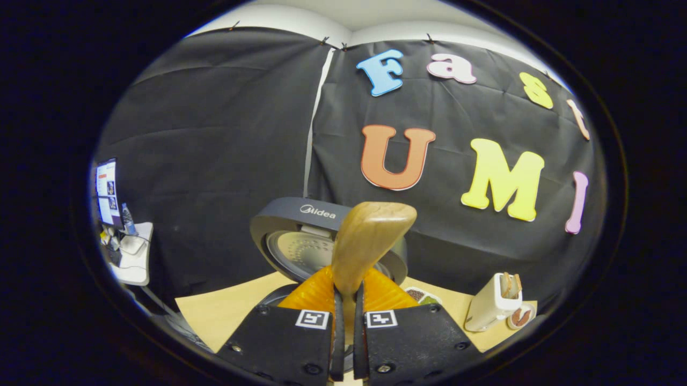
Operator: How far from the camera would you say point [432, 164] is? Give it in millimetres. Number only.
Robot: 616
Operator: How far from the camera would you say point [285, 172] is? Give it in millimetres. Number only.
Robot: 828
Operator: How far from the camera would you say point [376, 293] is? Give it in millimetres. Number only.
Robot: 93
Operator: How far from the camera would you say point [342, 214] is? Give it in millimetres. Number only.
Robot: 156
